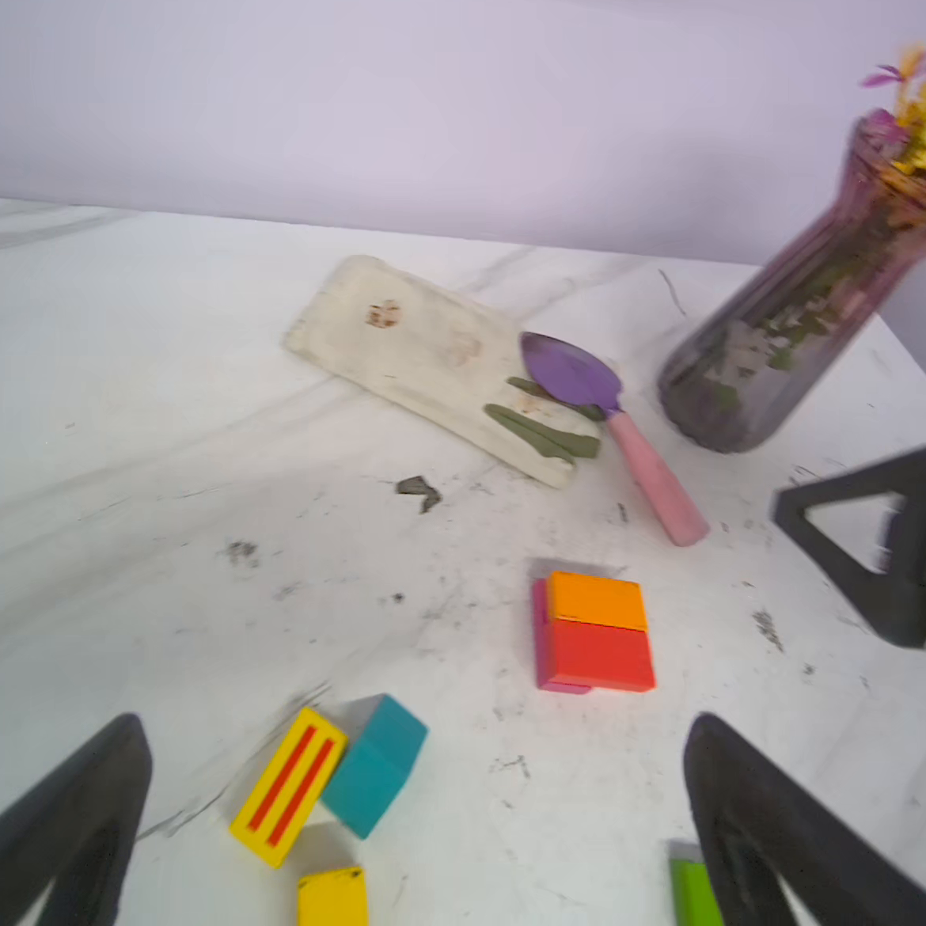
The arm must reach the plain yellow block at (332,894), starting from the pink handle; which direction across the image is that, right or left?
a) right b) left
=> b) left
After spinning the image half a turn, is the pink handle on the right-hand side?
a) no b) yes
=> a) no
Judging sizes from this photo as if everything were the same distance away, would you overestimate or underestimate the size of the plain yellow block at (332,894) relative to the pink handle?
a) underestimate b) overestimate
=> b) overestimate
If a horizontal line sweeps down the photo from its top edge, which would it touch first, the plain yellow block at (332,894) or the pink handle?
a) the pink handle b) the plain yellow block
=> a) the pink handle
